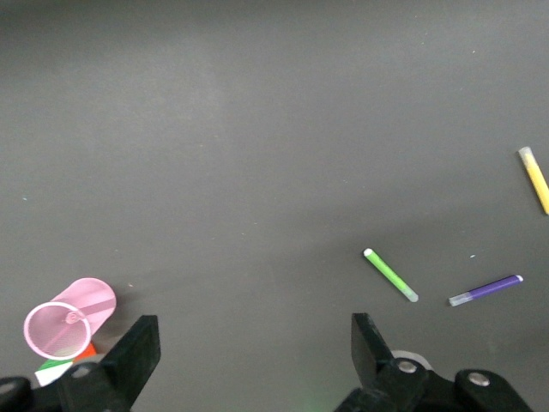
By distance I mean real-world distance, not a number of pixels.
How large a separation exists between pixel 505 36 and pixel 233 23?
0.42 metres

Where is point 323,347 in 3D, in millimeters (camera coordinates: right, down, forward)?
(85, 249, 600)

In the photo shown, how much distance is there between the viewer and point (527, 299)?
0.60m

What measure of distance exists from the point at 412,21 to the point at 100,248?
607 millimetres

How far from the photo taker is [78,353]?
0.46m

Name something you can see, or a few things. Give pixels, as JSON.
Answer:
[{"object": "pale pink cup", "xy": [69, 318]}]

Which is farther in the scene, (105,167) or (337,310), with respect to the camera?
(337,310)

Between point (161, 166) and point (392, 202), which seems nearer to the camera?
point (161, 166)

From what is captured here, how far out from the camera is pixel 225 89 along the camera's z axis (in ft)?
1.66

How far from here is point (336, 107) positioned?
521 mm

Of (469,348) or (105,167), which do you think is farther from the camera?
(469,348)

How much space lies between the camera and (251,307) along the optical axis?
0.58 meters

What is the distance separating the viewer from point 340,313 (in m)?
0.59

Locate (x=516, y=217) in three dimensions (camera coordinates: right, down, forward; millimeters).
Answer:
(416, 14, 572)

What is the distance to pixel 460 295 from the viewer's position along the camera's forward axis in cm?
59.4

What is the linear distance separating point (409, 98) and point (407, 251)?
0.837 ft

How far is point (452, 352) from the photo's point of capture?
61.7 centimetres

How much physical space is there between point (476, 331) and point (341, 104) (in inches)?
19.03
